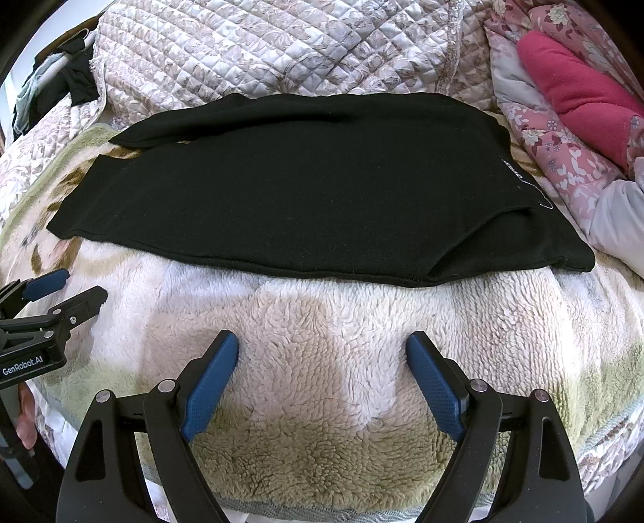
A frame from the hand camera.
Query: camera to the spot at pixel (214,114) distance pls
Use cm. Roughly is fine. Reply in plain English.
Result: Roughly 25 centimetres.
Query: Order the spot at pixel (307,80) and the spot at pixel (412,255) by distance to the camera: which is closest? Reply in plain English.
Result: It looks like the spot at pixel (412,255) is nearer.
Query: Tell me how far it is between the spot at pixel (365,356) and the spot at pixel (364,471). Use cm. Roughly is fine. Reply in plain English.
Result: Approximately 5 centimetres.
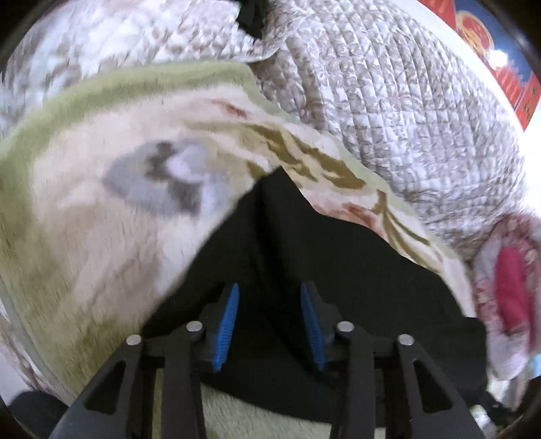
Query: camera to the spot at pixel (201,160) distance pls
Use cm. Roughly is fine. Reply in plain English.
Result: Roughly 15 centimetres.
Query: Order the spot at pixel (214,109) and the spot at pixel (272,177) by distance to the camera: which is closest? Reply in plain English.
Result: It looks like the spot at pixel (272,177) is nearer.
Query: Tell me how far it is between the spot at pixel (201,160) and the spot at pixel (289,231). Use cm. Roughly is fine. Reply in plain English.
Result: Approximately 8 centimetres.
